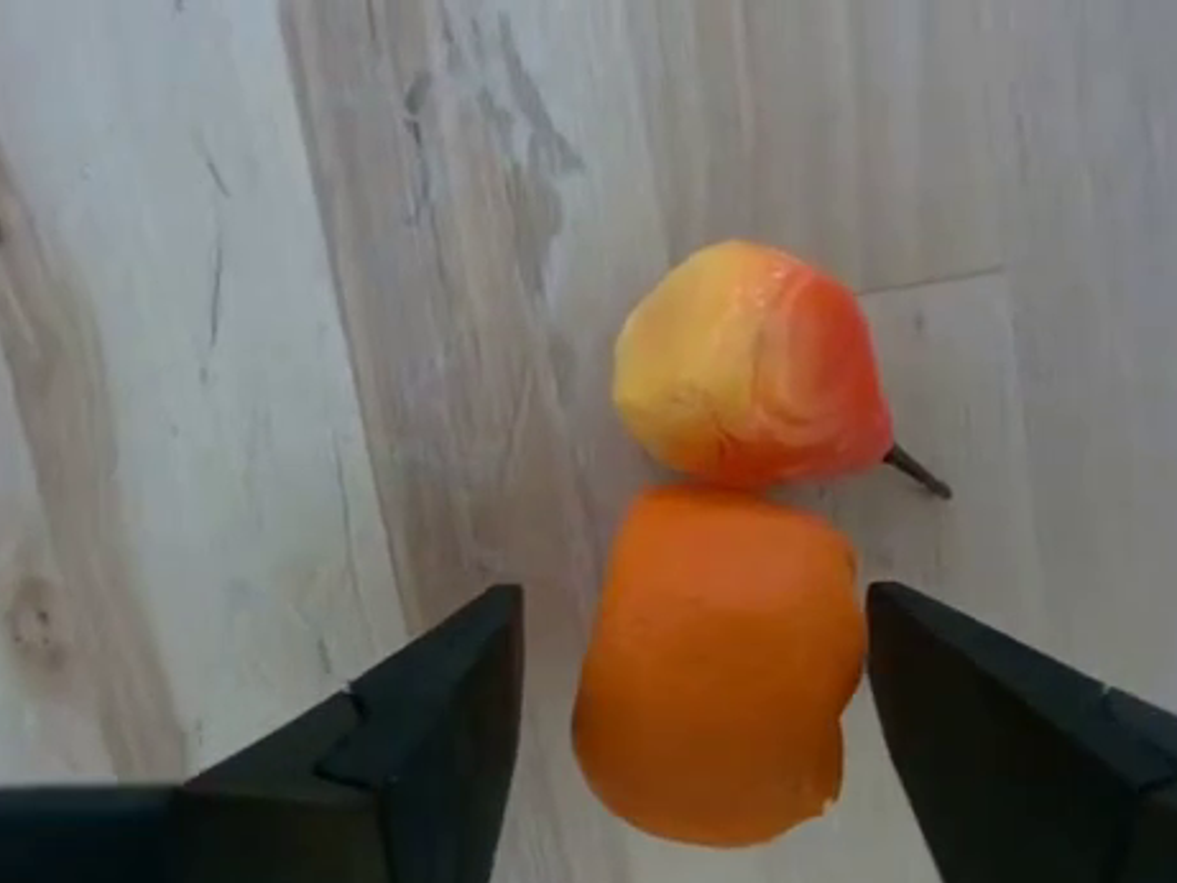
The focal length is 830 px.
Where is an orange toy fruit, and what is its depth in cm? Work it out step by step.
Position in the image: (728, 641)
Opposite edges: (690, 840), (753, 498)
Size in the image = sqrt((753 - 690)^2 + (840 - 498)^2) = 348 px
True size: about 4.1 cm
Distance from the camera = focal length * true size / size in the image = 830 * 4.1 / 348 = 9.8 cm
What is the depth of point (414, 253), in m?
0.121
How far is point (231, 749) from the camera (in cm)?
12.9
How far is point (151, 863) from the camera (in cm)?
3.6
